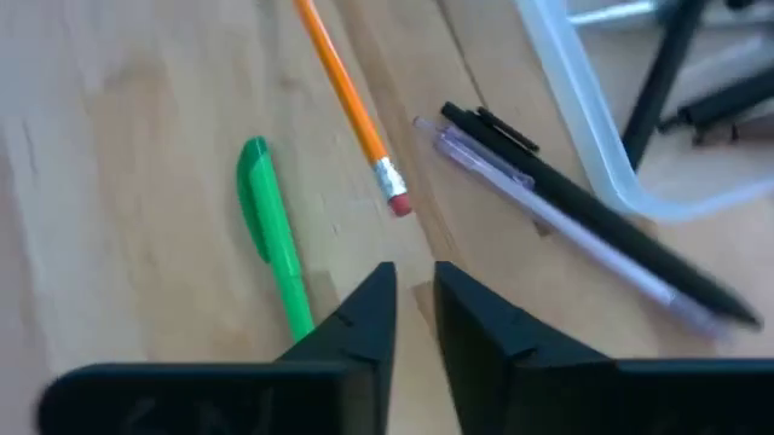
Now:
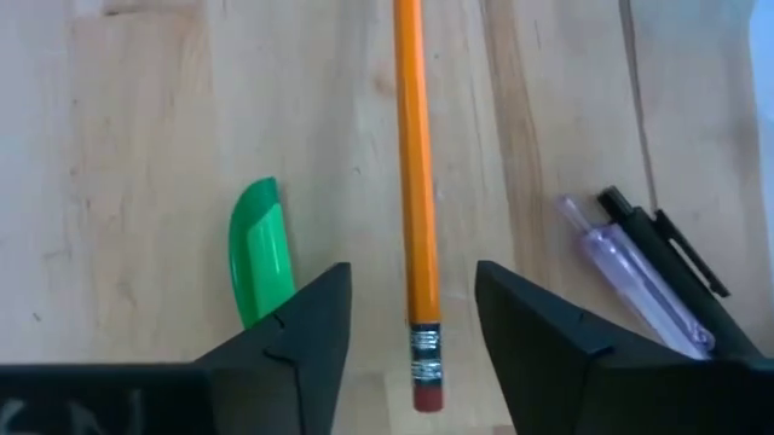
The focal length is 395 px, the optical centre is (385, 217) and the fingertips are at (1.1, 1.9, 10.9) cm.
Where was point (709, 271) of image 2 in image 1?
[523, 138]
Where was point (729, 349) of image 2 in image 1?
[548, 184]
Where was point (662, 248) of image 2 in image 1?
[488, 132]
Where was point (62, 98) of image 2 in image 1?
[88, 146]
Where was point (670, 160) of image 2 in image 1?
[487, 75]
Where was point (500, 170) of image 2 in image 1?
[375, 115]
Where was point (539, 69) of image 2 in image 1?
[388, 45]
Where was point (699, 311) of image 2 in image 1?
[521, 165]
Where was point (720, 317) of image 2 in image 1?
[537, 166]
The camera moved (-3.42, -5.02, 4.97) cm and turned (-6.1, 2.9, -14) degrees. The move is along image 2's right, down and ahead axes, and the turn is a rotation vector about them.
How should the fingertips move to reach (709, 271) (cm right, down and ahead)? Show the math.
In image 1: (523, 138)
Lens distortion: small
Without the rotation = (523, 138) rotated by (6.1, -2.9, 14) degrees = (524, 129)
Disparity in x = 524 - 709 = -185 px
Pixels from centre = 524 - 385 = 139 px
Depth = (focal length × move right - pixels from centre × move ahead) / disparity = (395 × (-3.42) - 139 × 4.97) / (-185) = (-1350.9 - 690.83) / (-185) = -2041.73 / (-185) = 11.0 cm
Right of the camera ≈ 9.2 cm
Down from the camera ≈ 1.5 cm
From the fingertips = (right, down, depth) - fingertips = (9.2, 1.5, 11.0) - (1.1, 1.9, 10.9) = (8.1, -0.4, 0.1) cm
Would closing now pinch that exact spot? no
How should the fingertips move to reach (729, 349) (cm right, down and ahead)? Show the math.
In image 1: (548, 184)
Lens distortion: small
Without the rotation = (548, 184) rotated by (6.1, -2.9, 14) degrees = (535, 180)
Disparity in x = 535 - 729 = -194 px
Pixels from centre = 535 - 385 = 150 px
Depth = (focal length × move right - pixels from centre × move ahead) / disparity = (395 × (-3.42) - 150 × 4.97) / (-194) = (-1350.9 - 745.5) / (-194) = -2096.4 / (-194) = 10.8 cm
Right of the camera ≈ 9.6 cm
Down from the camera ≈ 3.7 cm
From the fingertips = (right, down, depth) - fingertips = (9.6, 3.7, 10.8) - (1.1, 1.9, 10.9) = (8.5, 1.8, -0.1) cm
Would closing now pinch that exact spot? no
